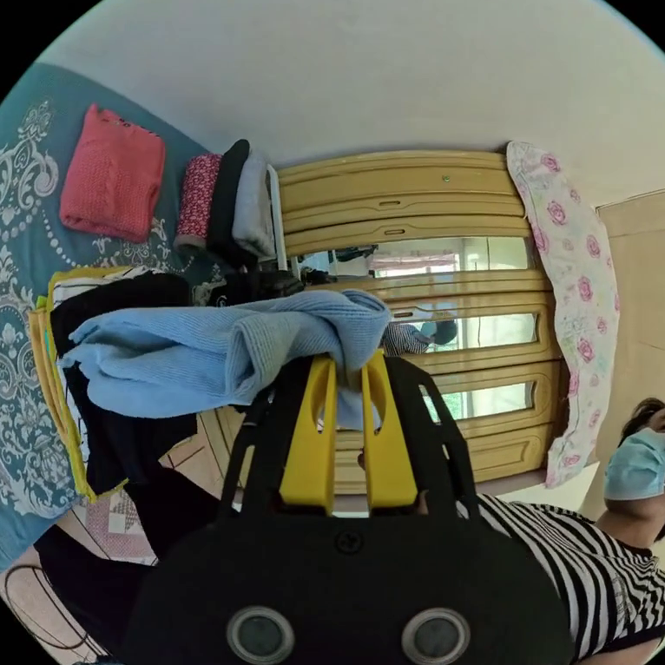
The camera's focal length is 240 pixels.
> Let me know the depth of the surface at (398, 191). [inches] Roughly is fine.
About 44 in
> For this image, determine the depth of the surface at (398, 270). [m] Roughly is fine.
About 1.28 m
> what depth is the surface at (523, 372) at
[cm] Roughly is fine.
About 122 cm
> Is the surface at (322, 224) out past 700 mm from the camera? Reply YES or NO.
YES
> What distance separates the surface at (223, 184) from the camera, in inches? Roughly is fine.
About 31 in
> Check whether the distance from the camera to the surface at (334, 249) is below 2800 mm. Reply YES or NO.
YES
